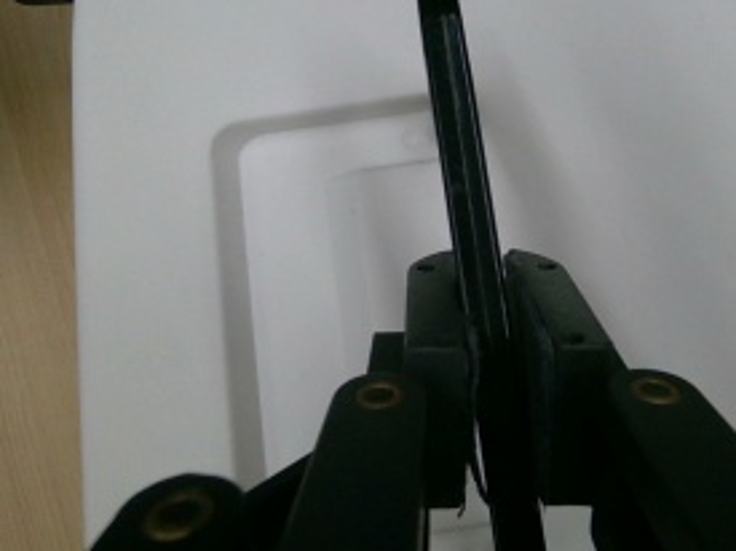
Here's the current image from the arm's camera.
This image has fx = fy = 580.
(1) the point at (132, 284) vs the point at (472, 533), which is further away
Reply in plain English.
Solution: The more distant is the point at (132, 284).
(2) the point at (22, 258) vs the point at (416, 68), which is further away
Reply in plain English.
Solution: The more distant is the point at (22, 258).
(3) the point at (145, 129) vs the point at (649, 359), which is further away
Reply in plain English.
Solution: The more distant is the point at (145, 129).
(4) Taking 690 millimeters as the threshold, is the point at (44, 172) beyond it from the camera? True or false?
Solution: false
